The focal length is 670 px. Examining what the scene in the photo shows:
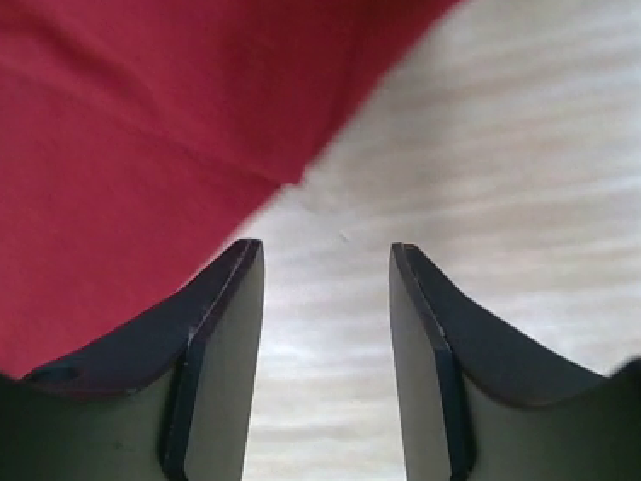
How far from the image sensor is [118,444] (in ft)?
0.18

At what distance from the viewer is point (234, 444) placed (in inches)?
4.52

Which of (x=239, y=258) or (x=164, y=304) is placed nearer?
(x=164, y=304)

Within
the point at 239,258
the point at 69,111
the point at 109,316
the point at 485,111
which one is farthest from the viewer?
the point at 109,316

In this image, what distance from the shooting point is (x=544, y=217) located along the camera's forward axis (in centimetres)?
16.4

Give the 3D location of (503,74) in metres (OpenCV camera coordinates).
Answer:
(0.044, -0.040, 0.155)

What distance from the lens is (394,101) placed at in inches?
6.49

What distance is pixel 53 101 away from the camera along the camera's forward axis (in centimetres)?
18.4

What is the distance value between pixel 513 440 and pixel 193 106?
13.5 centimetres

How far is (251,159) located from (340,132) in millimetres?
24

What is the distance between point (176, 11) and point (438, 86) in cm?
6.7

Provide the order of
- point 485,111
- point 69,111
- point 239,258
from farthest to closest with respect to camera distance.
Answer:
point 69,111 → point 485,111 → point 239,258

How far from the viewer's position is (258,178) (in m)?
0.18

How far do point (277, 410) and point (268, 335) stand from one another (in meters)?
0.03

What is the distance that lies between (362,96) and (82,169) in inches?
3.29

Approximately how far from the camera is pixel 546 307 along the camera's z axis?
0.563 ft

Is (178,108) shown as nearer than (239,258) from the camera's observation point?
No

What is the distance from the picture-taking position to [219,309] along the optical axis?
10.4cm

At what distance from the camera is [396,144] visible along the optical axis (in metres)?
0.17

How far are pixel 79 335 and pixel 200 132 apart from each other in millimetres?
82

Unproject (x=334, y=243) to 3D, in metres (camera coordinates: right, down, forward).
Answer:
(0.004, 0.000, 0.183)

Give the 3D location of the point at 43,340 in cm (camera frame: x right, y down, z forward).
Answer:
(-8.8, 3.1, 21.6)

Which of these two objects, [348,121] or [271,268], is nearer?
[348,121]
